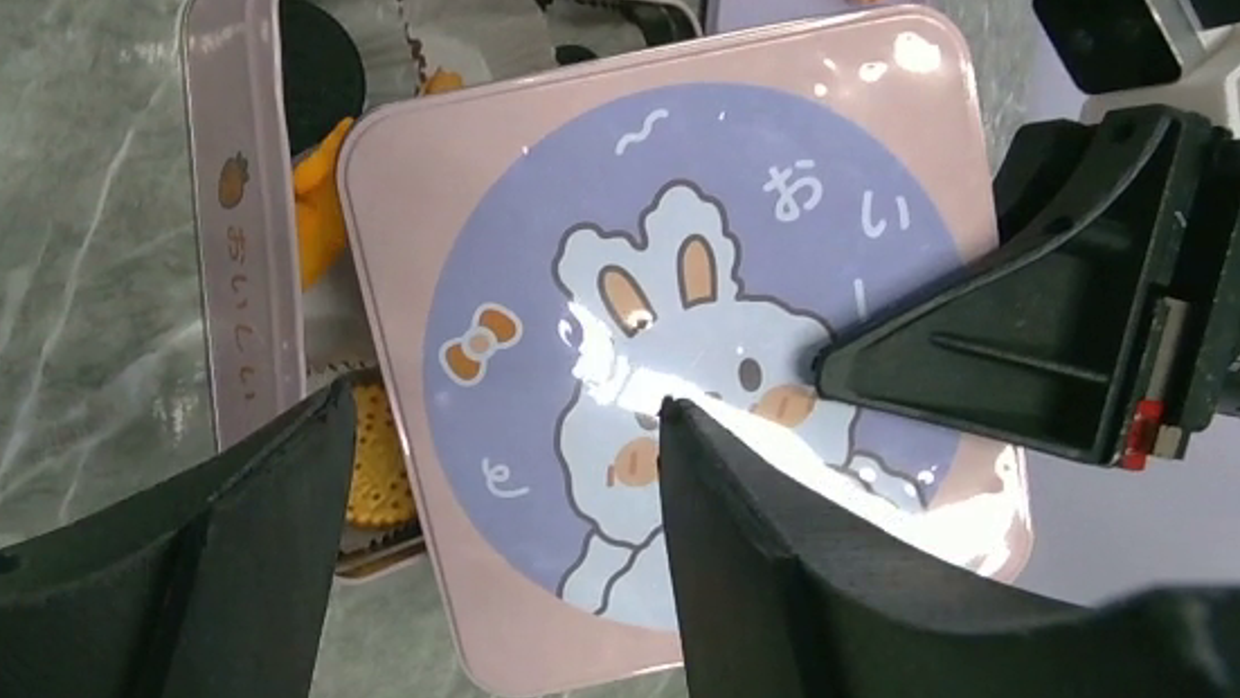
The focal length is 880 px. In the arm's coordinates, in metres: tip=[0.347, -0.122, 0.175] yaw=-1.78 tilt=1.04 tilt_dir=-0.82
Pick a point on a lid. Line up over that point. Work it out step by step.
Lid: pixel (590, 244)
Going straight down, the gripper lands at: (148, 326)
Offset right in the image ≈ 0.082 m
Offset up in the image ≈ 0.027 m
Image right, in the arm's axes = (cos(yaw), sin(yaw)) = (cos(-1.78), sin(-1.78)) = (-0.208, -0.978)
Image up, in the arm's axes = (-sin(yaw), cos(yaw)) = (0.978, -0.208)
Move = offset right × image right + offset up × image up = 0.082 × (-0.208, -0.978) + 0.027 × (0.978, -0.208) = (0.009, -0.086) m
Target = tip + move = (0.347, -0.122) + (0.009, -0.086) = (0.356, -0.208) m
Distance to move = √(0.009² + (-0.086)²) = 0.086 m
Lined up before moving (within 0.02 m)? 0.086 ≥ 0.02, so no
